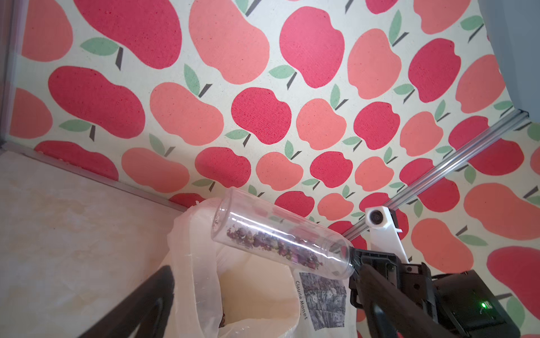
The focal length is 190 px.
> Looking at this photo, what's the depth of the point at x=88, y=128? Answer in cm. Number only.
47.2
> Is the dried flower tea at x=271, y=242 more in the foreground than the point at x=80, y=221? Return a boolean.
true
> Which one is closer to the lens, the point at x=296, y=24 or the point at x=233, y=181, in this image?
point at x=296, y=24
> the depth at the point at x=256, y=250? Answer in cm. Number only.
18.9
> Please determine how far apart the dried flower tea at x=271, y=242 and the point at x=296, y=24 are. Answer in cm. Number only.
45.8
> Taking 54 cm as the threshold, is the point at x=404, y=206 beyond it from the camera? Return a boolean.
true
